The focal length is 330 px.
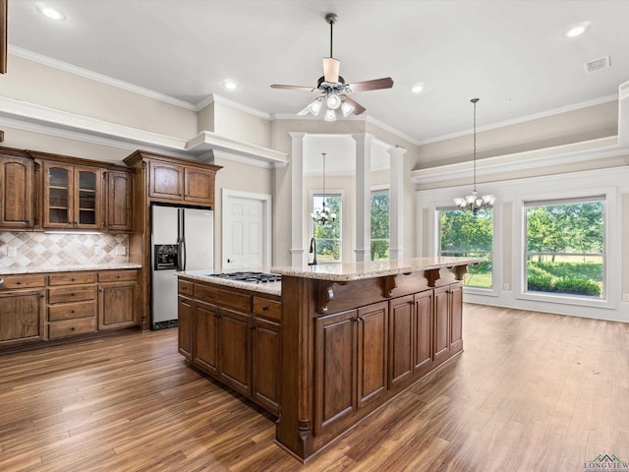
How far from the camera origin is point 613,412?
238 centimetres

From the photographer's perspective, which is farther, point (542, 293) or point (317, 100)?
point (542, 293)

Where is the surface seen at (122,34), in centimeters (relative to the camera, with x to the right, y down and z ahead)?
(-217, -227, 368)

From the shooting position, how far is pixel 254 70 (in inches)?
175

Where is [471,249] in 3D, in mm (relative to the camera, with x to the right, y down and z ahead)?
(3304, 280, 6867)

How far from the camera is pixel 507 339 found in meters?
4.17

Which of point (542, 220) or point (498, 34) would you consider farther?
point (542, 220)

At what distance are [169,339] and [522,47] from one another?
18.3 ft

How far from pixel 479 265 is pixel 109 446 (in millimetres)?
6675

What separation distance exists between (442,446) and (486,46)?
13.8 feet

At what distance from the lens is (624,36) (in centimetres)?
368

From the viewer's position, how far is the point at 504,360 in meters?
3.45

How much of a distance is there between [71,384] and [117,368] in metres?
0.41

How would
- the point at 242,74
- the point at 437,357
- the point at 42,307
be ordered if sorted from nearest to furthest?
the point at 437,357, the point at 42,307, the point at 242,74

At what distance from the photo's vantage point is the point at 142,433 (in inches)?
83.1

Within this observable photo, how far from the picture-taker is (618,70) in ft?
14.4

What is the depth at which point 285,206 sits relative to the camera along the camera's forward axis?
589 centimetres

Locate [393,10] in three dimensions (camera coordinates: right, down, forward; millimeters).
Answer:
(795, -2267, 3275)

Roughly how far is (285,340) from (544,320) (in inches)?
202

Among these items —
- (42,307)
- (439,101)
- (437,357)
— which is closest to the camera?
(437,357)

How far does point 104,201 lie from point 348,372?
4.09 m

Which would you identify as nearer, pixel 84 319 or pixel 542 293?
pixel 84 319

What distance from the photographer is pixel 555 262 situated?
591 cm
